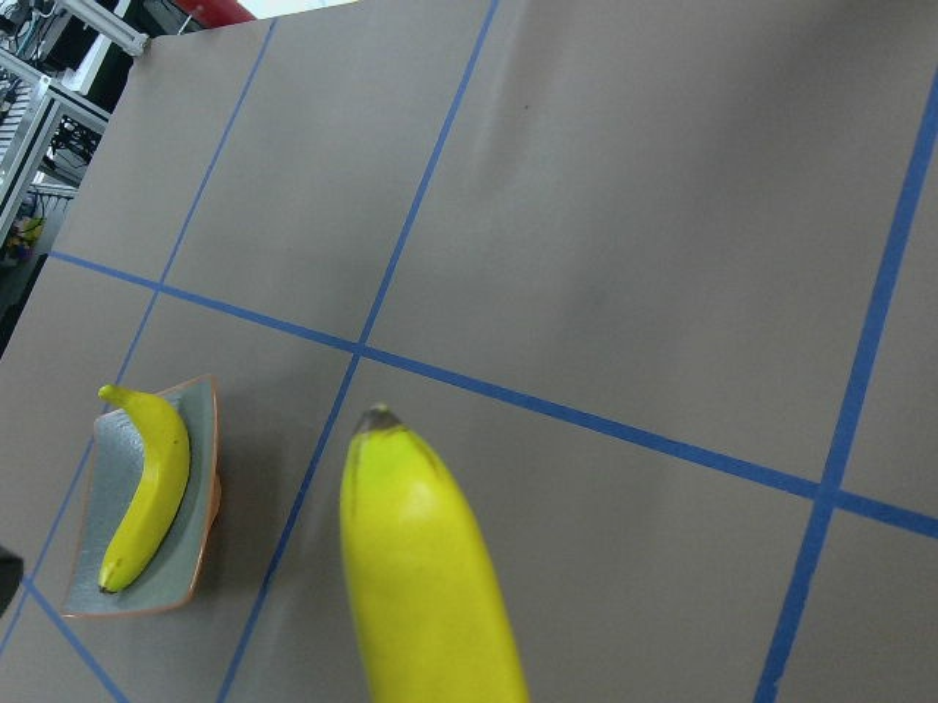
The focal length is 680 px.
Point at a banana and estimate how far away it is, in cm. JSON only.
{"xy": [434, 542], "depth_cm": 15.4}
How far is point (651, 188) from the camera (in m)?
0.502
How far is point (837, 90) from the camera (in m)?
0.443
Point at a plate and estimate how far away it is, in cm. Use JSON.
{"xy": [164, 586], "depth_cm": 60.5}
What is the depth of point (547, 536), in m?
0.465
